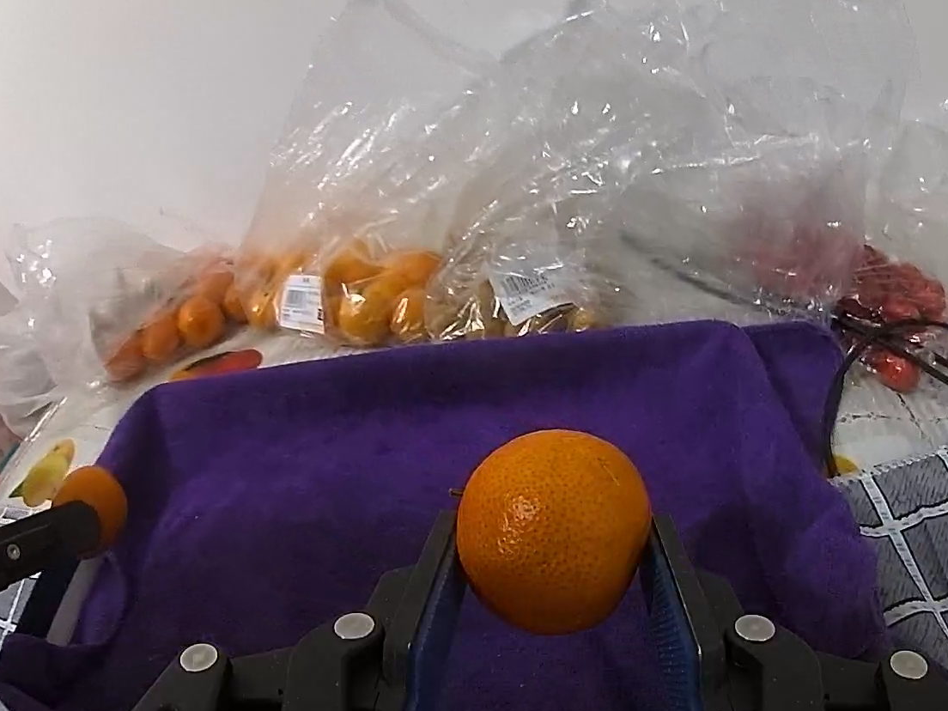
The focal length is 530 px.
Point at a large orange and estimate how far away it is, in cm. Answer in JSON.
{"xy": [556, 507], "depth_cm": 9.2}
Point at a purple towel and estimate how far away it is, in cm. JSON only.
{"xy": [275, 491], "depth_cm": 22.2}
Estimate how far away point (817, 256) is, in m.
0.23
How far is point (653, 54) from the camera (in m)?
0.15
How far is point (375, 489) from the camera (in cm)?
21.9
